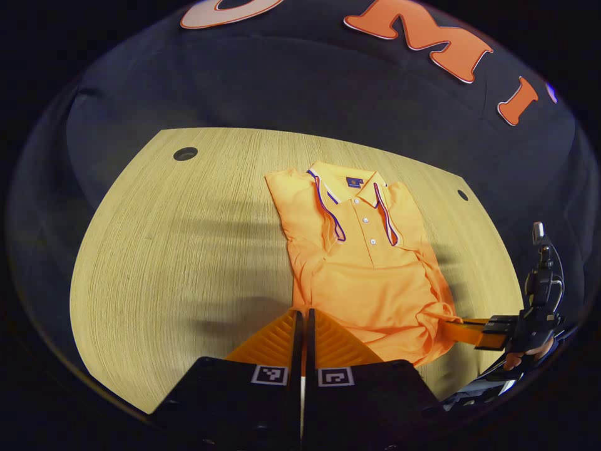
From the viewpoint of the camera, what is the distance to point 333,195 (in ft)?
1.212

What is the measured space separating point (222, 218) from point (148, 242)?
13.2cm

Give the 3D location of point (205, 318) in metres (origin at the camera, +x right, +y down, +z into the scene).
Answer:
(-0.119, 0.129, 0.203)

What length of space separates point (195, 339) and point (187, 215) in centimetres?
21.1

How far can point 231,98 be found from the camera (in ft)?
1.198

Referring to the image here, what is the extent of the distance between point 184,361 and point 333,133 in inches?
24.94

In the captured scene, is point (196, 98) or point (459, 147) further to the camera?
point (459, 147)

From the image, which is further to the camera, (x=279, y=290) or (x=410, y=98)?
(x=410, y=98)

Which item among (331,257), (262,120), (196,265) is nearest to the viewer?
(196,265)

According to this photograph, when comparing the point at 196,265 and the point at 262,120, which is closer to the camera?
the point at 196,265

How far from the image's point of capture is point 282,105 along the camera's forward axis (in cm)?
40.6

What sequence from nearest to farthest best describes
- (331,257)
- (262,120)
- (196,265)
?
(196,265) → (331,257) → (262,120)

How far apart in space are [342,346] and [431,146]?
28.00 inches

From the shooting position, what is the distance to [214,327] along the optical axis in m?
0.199

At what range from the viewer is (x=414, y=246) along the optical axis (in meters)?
0.328

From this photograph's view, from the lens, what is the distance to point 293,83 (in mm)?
346

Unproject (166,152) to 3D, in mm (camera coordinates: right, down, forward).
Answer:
(-320, -199, 370)

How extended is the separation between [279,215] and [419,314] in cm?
29.5

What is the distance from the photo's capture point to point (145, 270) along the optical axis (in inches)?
8.50

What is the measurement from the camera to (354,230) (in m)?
0.334

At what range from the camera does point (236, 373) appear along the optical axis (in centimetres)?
5.7

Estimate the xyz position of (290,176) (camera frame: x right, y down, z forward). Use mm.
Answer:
(-19, -106, 373)

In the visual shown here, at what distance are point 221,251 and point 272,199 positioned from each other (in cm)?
13.6
